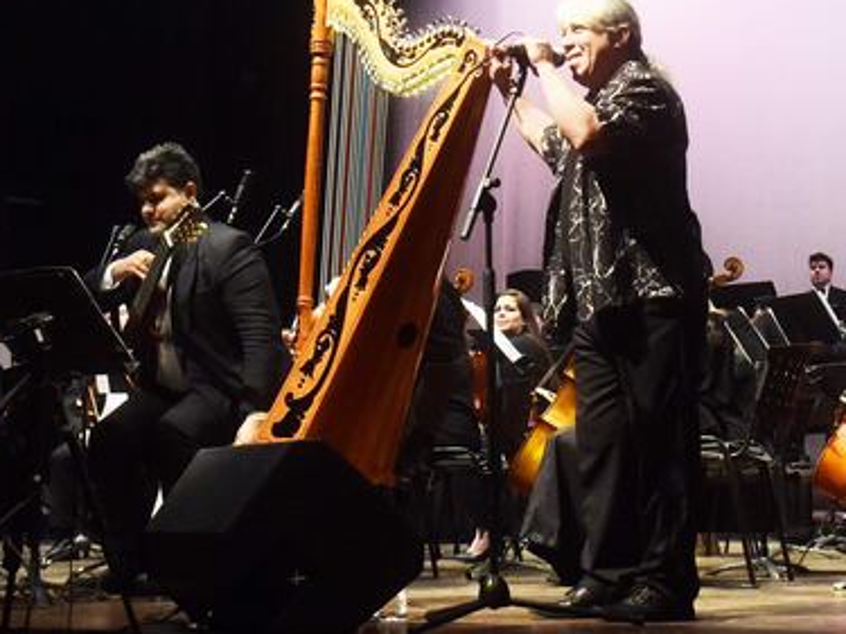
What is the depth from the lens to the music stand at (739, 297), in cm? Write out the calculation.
Edge pixels: (709, 298), (777, 296)
Actual size across the line of sight: about 39.7 cm
Size in pixels = sqrt((777 - 709)^2 + (298 - 296)^2) = 68 px
Focal length: about 1540 px
Distance from the camera = focal length * actual size / size in pixels = 1540 * 39.7 / 68 = 899.1 cm
